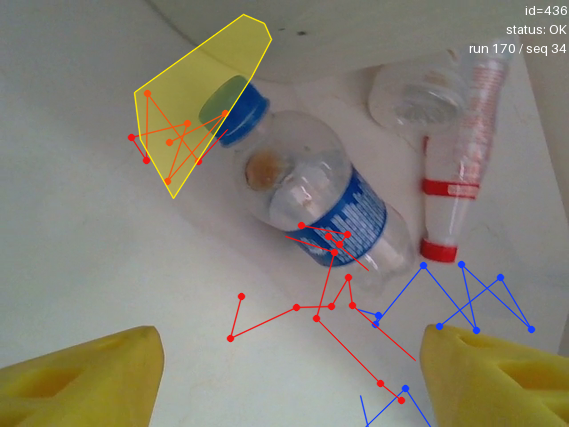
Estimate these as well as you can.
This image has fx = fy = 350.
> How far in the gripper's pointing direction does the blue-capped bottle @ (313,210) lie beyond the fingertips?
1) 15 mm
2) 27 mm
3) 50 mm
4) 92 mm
4)
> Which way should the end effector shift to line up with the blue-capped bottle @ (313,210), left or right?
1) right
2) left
1)
